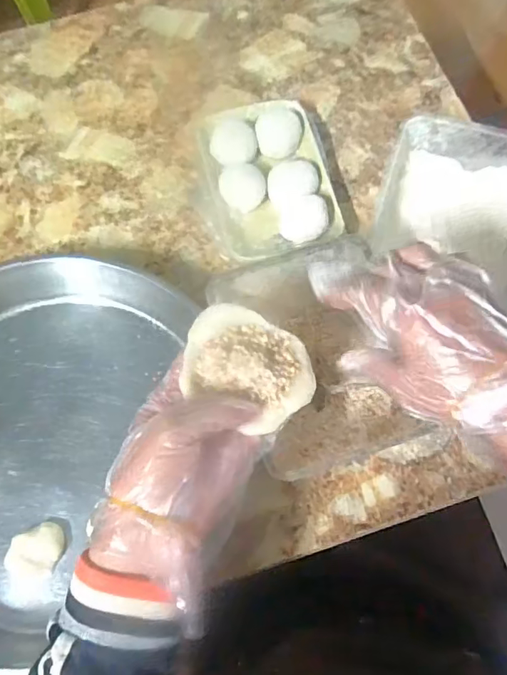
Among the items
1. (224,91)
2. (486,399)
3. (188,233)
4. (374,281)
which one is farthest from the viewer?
(224,91)

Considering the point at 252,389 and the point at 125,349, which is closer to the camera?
the point at 252,389

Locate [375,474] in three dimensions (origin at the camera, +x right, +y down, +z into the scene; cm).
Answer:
(11.1, 12.5, 44.4)

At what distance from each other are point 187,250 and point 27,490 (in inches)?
11.13

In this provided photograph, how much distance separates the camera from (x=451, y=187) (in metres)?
0.532

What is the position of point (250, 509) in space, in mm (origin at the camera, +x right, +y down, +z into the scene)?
(-2, 154, 433)

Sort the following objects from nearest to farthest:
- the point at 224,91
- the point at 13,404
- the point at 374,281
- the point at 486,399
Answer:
the point at 486,399, the point at 374,281, the point at 13,404, the point at 224,91

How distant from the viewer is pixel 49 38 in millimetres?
649

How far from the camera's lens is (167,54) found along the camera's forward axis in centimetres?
63.6

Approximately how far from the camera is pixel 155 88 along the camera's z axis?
619mm

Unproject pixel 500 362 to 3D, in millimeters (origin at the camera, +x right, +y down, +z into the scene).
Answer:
(130, 14, 264)

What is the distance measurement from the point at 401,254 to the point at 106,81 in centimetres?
47.8

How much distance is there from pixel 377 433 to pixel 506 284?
0.720 feet

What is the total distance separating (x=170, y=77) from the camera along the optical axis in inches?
24.57

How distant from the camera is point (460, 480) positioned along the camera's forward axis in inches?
17.29

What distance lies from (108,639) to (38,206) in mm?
464

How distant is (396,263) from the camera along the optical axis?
31.3cm

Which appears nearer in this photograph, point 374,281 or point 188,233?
point 374,281

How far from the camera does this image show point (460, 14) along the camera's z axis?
1.478 m

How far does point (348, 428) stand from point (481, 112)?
4.009ft

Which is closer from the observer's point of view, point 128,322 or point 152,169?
point 128,322

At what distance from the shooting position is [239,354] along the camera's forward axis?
0.314 metres

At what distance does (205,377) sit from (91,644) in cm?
16.2
